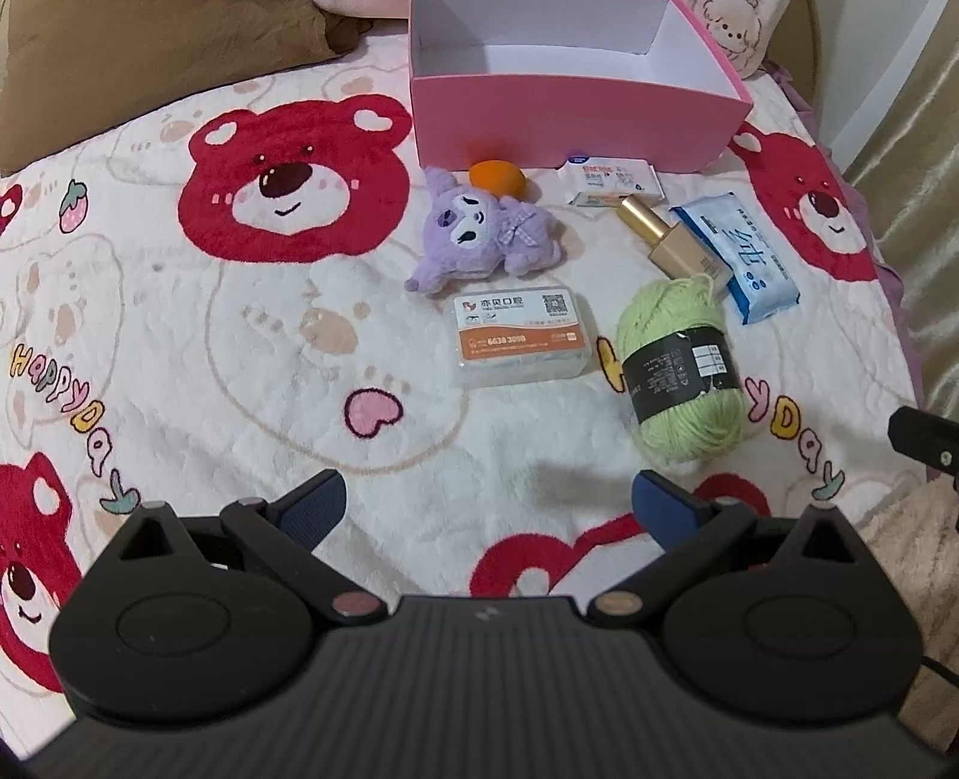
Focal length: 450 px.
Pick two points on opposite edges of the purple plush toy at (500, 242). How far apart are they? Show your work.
True span: about 10.5 cm
Edge pixels: (423, 229), (561, 253)
Span in the image = sqrt((561 - 423)^2 + (253 - 229)^2) = 140 px
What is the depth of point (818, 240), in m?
0.367
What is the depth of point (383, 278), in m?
0.324
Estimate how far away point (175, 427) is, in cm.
26.9
